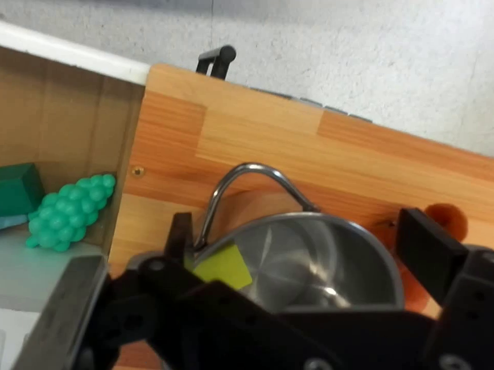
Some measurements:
Which one is farther, camera-wise: the silver pot or the green toy near (66,214)? Answer in JSON.
Answer:
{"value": "green toy"}
Would a 0.09 meters slot accommodate the green toy near (66,214) widthwise? Answer in JSON.
Answer:
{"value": true}
What's the end-to-end length of the green toy near (66,214)? Give it in metres. Answer in JSON.
Answer:
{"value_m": 0.07}
